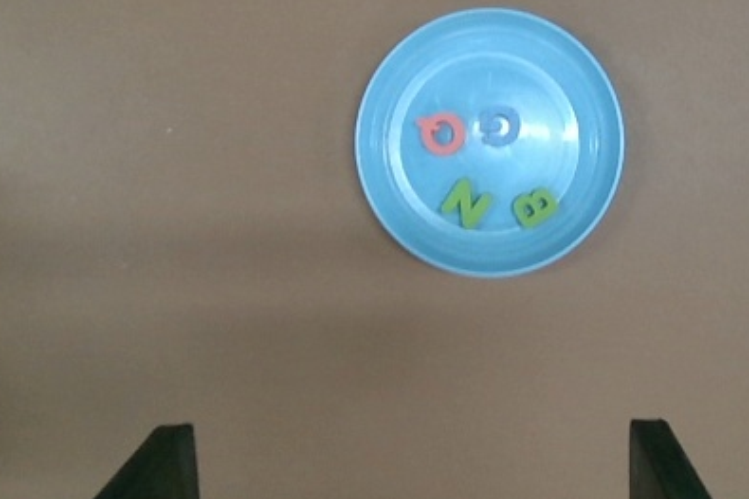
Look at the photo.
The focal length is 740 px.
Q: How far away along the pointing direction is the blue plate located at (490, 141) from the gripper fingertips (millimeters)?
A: 400 millimeters
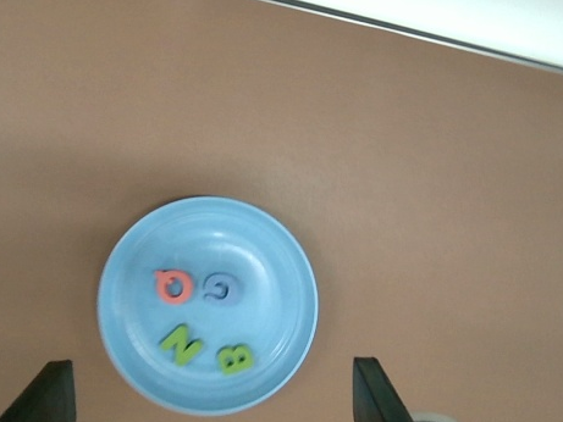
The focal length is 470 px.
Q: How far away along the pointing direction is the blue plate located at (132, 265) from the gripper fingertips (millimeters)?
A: 272 millimeters
